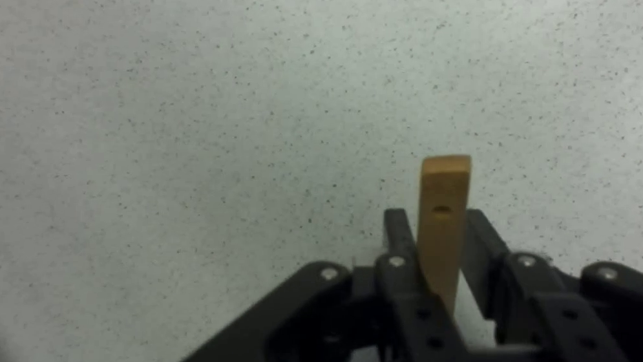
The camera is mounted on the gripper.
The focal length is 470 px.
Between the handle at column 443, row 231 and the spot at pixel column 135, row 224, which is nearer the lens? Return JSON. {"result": "handle at column 443, row 231"}
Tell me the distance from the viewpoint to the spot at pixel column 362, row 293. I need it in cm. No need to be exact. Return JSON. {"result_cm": 12}
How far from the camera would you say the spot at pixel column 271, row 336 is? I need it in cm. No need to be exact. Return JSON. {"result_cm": 10}
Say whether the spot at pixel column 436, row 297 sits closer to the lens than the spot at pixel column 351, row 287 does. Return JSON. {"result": true}
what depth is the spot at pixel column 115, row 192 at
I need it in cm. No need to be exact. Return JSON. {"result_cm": 32}
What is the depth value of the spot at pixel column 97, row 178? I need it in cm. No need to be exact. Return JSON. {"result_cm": 32}
